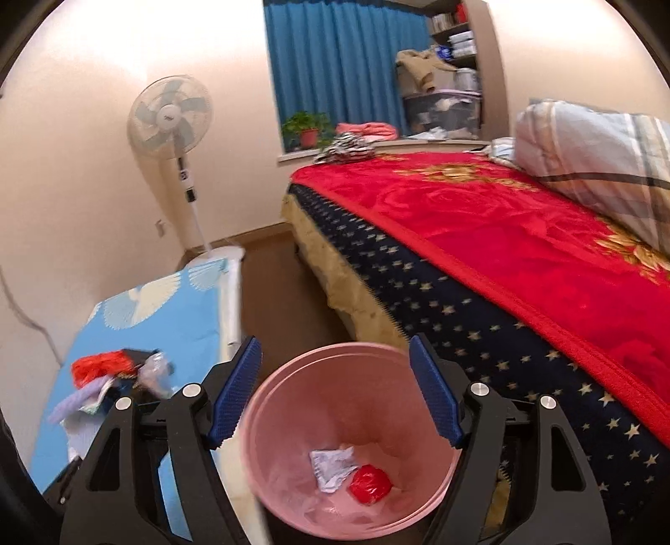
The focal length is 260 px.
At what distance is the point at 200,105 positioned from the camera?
922mm

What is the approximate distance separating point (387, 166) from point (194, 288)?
0.661 m

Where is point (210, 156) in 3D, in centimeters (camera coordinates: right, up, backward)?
(-73.2, 70.4, -127.7)

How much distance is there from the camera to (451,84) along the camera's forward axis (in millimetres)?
1704

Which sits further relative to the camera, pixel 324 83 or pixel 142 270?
pixel 324 83

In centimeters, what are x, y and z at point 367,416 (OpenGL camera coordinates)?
(5.5, -23.5, -38.6)

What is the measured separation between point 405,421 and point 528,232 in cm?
31.9

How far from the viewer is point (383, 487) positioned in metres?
0.344

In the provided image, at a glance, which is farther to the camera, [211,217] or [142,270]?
[211,217]

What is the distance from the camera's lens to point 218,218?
1.465 metres

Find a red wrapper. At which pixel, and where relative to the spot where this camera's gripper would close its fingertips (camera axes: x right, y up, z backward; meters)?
(371, 484), offset (0.065, -0.340, -0.219)

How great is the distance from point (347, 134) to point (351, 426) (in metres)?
0.951

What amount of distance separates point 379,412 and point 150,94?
147.2 centimetres

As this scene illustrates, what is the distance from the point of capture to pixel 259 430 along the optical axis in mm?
257

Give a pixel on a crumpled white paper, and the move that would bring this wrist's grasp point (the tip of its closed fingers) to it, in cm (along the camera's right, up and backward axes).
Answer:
(333,463), offset (-0.3, -30.8, -25.2)

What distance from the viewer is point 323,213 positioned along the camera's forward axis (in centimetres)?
57.6

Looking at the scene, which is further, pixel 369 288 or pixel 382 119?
pixel 382 119

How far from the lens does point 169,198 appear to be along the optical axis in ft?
4.260

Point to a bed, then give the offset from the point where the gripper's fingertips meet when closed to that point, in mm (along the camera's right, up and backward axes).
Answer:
(503, 260), offset (171, 52, -94)

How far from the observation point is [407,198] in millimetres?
425
